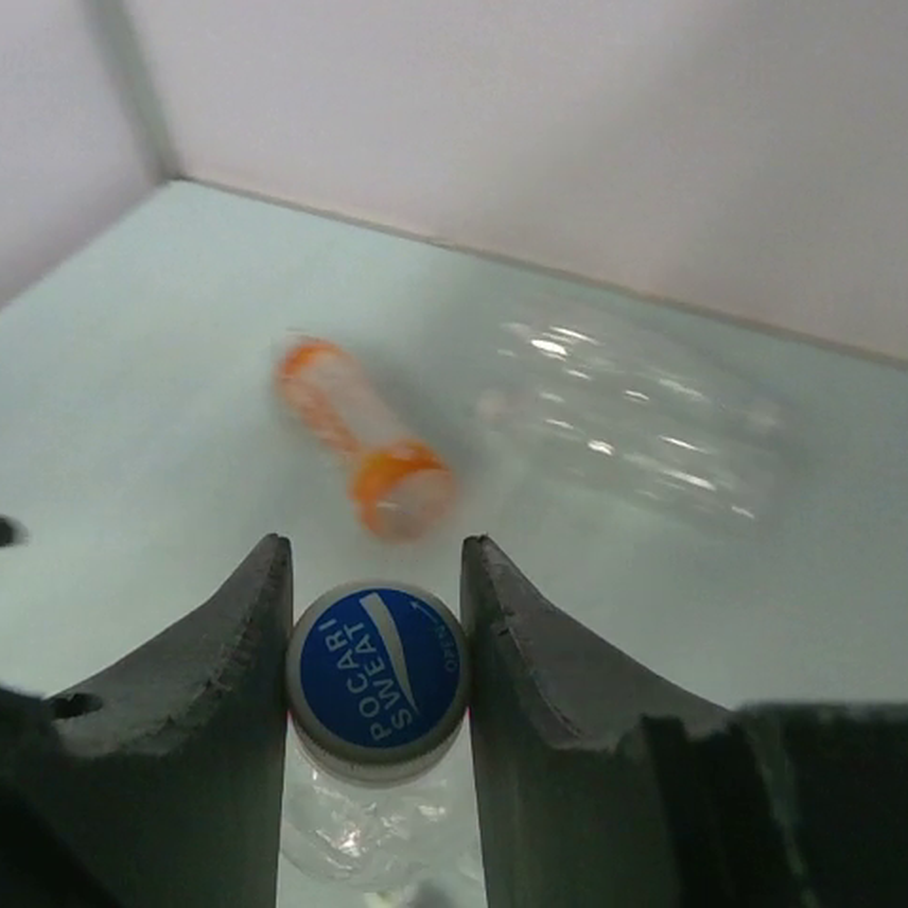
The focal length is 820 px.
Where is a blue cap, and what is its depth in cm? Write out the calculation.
Location: (379, 676)
Edges: (377, 583), (377, 780)
Size in pixels = 780 - 583 = 197 px
Actual size: about 2.9 cm
Depth = focal length * actual size / size in pixels = 820 * 2.9 / 197 = 12.1 cm
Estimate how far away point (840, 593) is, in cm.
48.9
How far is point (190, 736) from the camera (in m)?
0.068
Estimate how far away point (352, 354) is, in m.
0.702
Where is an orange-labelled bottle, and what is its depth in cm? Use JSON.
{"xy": [401, 481], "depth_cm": 51.9}
